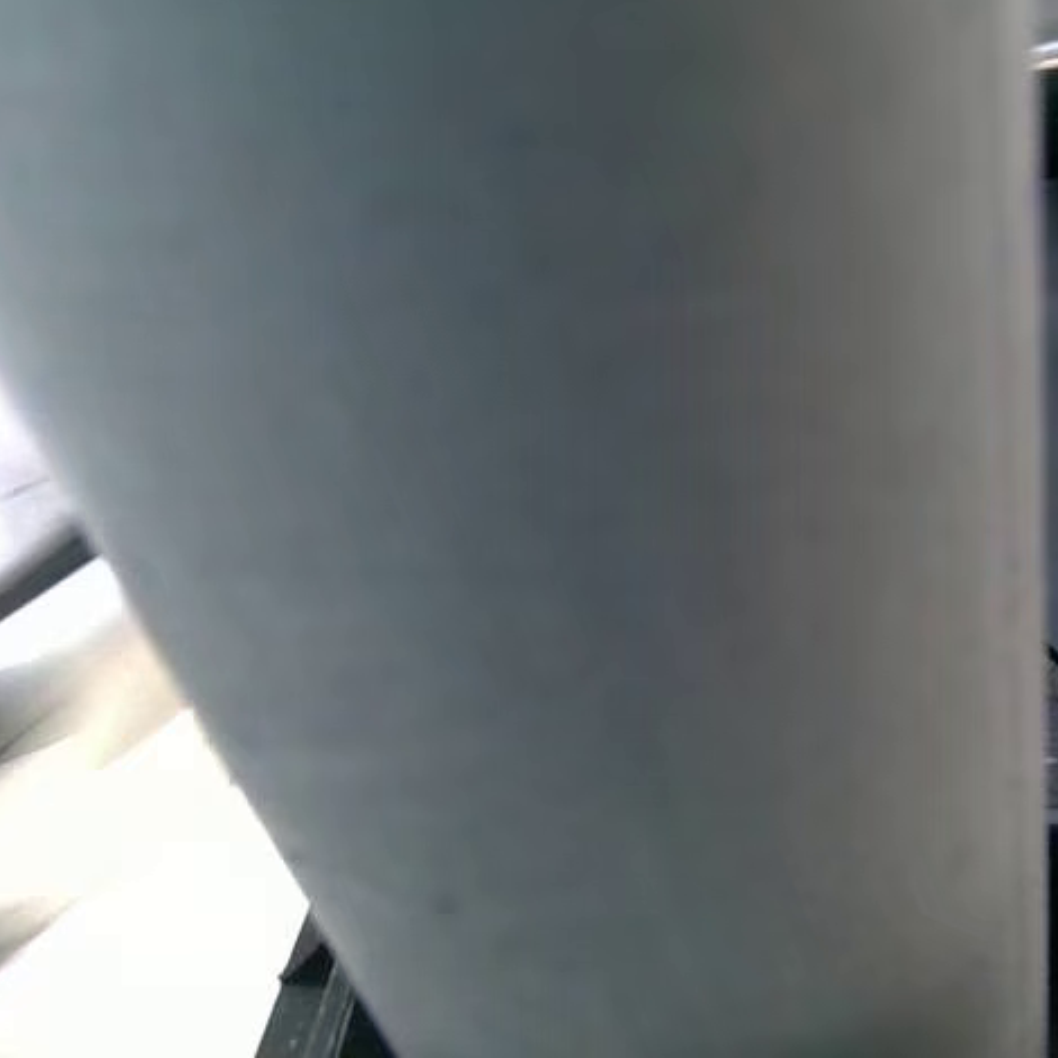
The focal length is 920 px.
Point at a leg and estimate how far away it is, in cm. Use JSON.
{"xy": [559, 496], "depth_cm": 4.9}
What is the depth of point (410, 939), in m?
0.062
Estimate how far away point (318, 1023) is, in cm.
6.7
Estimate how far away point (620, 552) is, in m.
0.051
